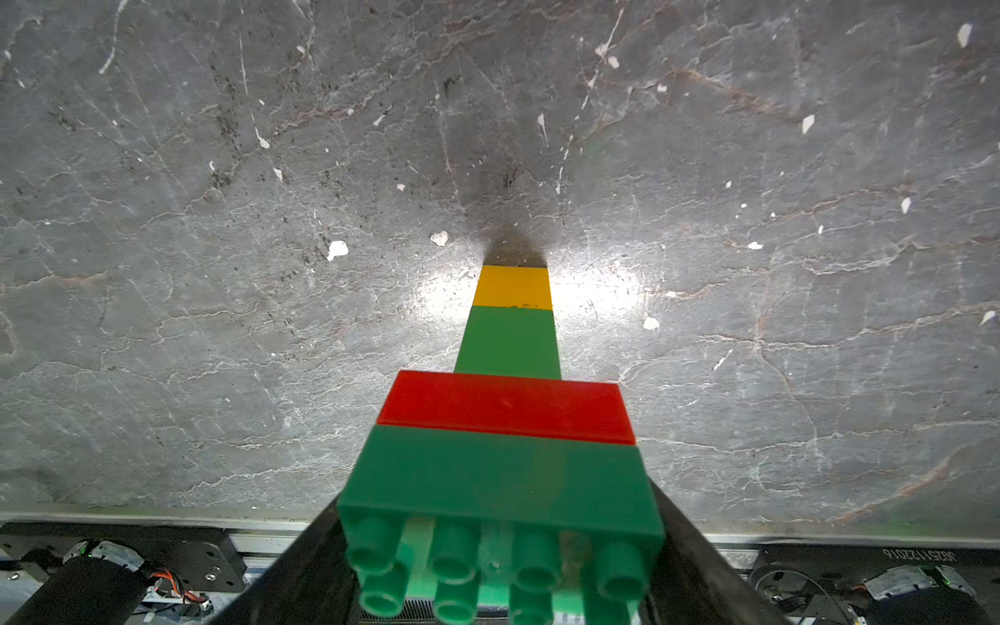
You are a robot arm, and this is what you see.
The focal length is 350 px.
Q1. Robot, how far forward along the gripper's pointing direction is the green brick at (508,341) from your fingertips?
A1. 3.7cm.

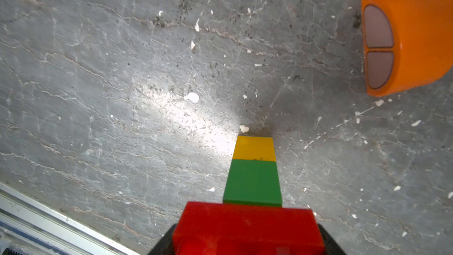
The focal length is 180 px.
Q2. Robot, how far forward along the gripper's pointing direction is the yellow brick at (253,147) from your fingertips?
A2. 6.3cm.

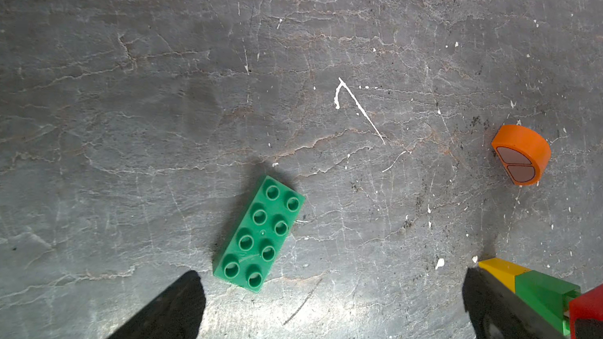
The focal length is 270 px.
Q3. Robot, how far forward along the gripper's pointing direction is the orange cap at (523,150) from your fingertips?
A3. 19.0cm.

